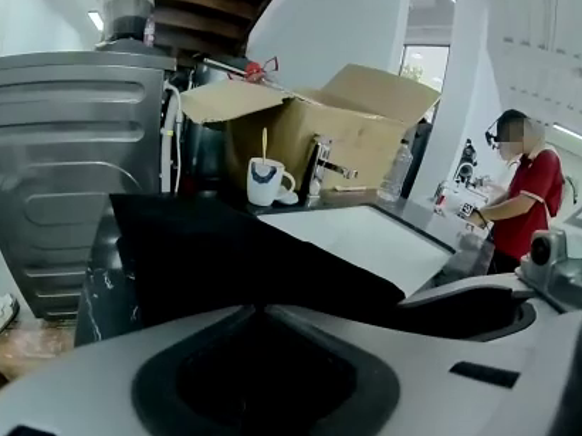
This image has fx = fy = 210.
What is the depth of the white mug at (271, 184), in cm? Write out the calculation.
Physical size ≈ 10.4 cm
Endpoints: (271, 159), (271, 205)
Size in the image = 205 - 159 = 46 px
Depth = focal length * physical size / size in the image = 210 * 10.4 / 46 = 47.5 cm
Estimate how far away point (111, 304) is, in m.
0.174
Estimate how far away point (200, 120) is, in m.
0.440
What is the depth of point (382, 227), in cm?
51.2
